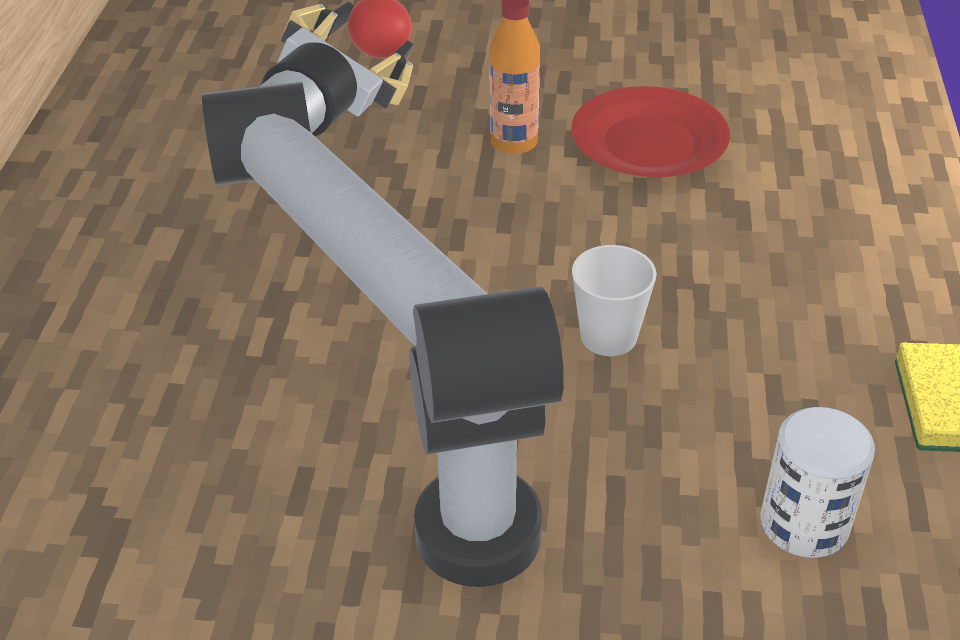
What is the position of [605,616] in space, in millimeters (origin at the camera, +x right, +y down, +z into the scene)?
(100, 235, 995)

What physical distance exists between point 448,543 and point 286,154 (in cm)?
34.0

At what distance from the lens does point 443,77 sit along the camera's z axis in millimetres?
1569

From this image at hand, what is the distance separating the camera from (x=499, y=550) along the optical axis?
1.000 metres

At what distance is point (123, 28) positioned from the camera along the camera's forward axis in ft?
5.460

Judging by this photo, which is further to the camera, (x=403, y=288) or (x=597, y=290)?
(x=597, y=290)

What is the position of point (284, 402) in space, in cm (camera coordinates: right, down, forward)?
(-18.2, 7.7, 116.8)

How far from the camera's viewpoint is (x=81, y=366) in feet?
3.954

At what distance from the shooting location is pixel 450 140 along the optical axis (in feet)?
4.822

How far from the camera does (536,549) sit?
1.028 m

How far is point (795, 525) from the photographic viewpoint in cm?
100.8

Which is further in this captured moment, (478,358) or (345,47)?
(345,47)

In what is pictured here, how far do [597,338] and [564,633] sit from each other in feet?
1.022

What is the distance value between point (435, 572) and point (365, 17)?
22.58 inches

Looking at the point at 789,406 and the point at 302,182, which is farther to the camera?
the point at 789,406

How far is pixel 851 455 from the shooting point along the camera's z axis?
0.970m

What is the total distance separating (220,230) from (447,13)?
20.23 inches
